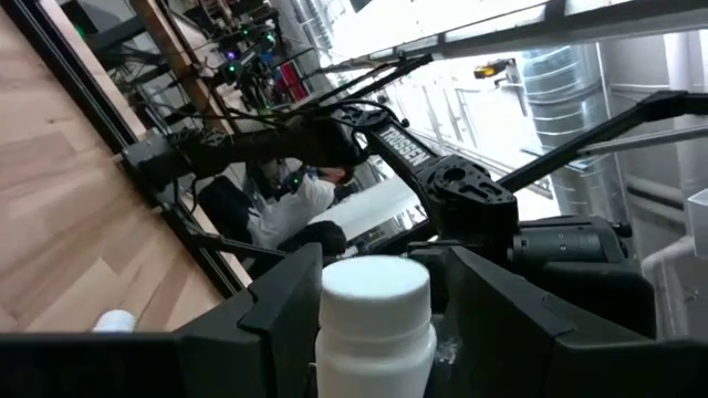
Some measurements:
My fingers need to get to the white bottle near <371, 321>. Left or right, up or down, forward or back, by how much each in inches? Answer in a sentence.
Along the gripper's own axes, the white bottle near <371, 321> is offset from the fingertips by 0.2 inches left, 0.4 inches down and 0.5 inches back.
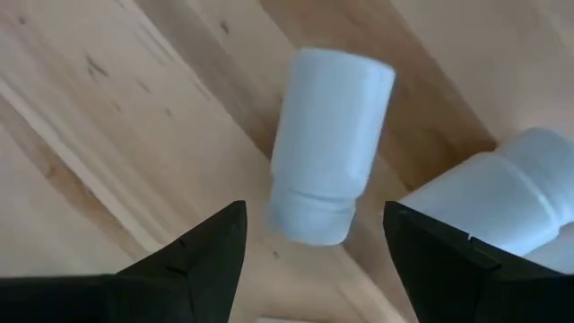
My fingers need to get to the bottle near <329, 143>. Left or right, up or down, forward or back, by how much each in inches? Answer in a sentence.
Along the gripper's own axes, the bottle near <329, 143> is offset from the fingertips by 0.1 inches right, 1.0 inches up and 0.2 inches forward.
